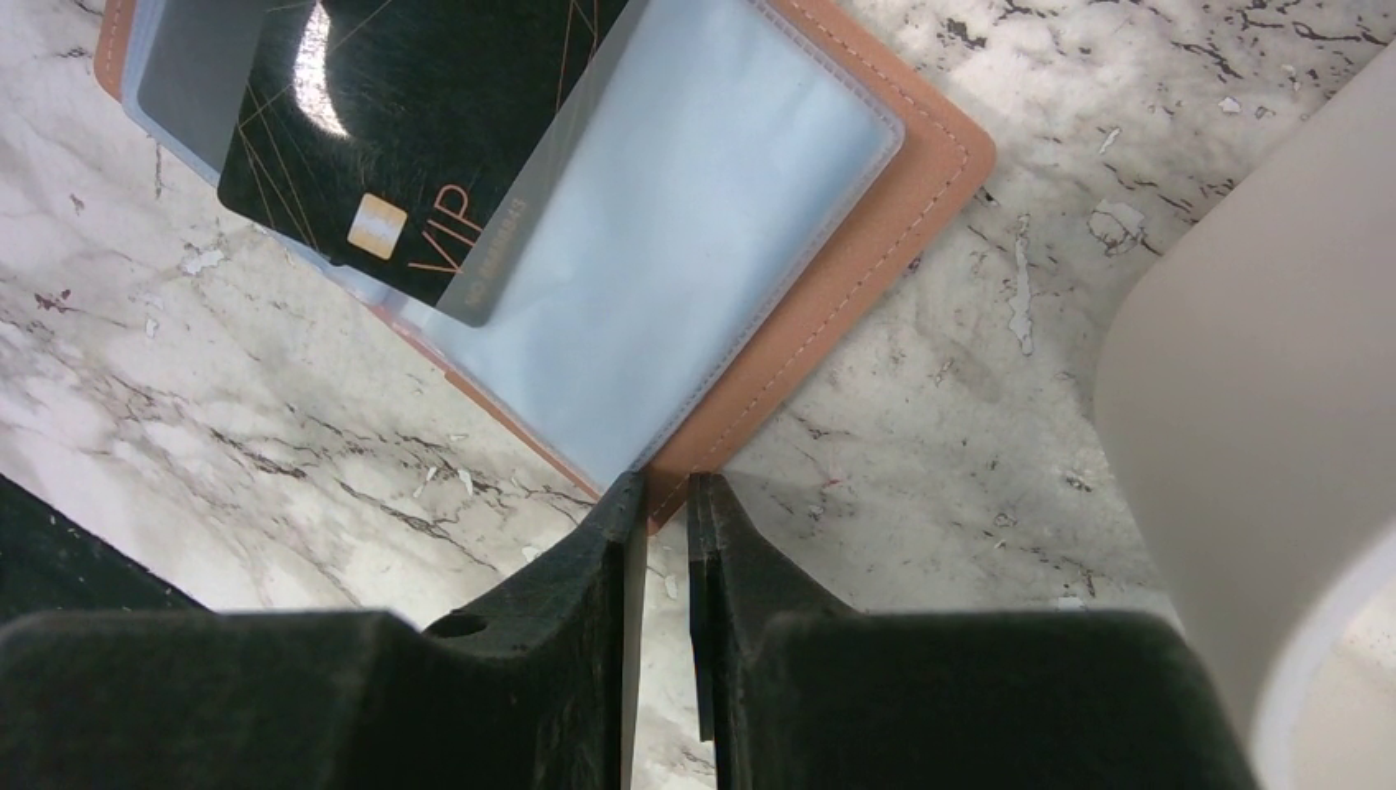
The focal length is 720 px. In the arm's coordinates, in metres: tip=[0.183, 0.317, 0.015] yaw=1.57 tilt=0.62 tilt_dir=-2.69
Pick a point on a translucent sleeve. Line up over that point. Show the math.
Translucent sleeve: at (692, 247)
Spot straight below the gripper: (676, 481)
Offset right in the picture ≈ 0.005 m
Offset up in the picture ≈ 0.050 m
Picture right, in the arm's axes = (cos(yaw), sin(yaw)) = (cos(1.57), sin(1.57)) = (0.001, 1.000)
Picture up, in the arm's axes = (-sin(yaw), cos(yaw)) = (-1.000, 0.001)
Move = offset right * picture right + offset up * picture up = 0.005 * (0.001, 1.000) + 0.050 * (-1.000, 0.001) = (-0.050, 0.005) m
Target = tip + move = (0.183, 0.317) + (-0.050, 0.005) = (0.133, 0.322) m
Length of the move = sqrt((-0.050)^2 + 0.005^2) = 0.050 m
Lined up to begin with (within 0.02 m)? 0.050 >= 0.02, so no
